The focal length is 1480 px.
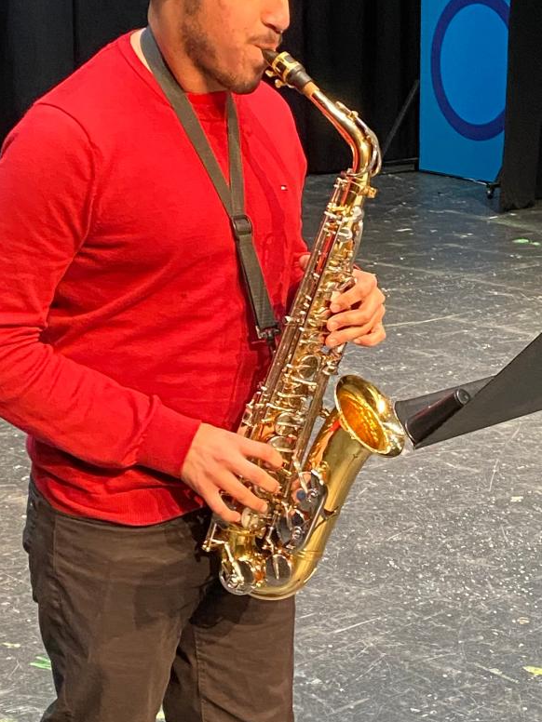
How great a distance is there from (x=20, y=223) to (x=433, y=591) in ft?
6.42

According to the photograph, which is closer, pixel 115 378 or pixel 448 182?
pixel 115 378

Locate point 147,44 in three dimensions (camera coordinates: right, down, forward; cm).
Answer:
(-15, -38, 177)

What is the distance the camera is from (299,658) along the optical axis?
304 centimetres

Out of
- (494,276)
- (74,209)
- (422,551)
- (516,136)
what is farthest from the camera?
(516,136)

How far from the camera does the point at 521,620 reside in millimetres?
3213

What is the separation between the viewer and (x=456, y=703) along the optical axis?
2871 millimetres

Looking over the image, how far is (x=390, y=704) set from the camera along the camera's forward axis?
286cm

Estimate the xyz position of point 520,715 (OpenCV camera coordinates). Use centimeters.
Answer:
(48, 68, 283)

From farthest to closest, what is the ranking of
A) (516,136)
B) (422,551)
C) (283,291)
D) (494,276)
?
1. (516,136)
2. (494,276)
3. (422,551)
4. (283,291)

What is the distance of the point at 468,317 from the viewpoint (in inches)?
226

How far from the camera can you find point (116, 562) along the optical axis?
5.83ft

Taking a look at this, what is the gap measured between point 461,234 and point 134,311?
5930mm

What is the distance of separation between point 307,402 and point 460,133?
7503 mm

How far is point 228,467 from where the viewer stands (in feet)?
5.67

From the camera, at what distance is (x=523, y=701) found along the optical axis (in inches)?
113

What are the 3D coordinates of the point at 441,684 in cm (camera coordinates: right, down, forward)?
(34, 65, 295)

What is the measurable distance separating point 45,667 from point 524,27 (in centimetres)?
600

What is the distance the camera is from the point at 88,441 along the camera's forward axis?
169cm

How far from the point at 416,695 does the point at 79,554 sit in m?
1.30

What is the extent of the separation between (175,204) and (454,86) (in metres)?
7.66

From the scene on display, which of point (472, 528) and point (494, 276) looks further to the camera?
point (494, 276)
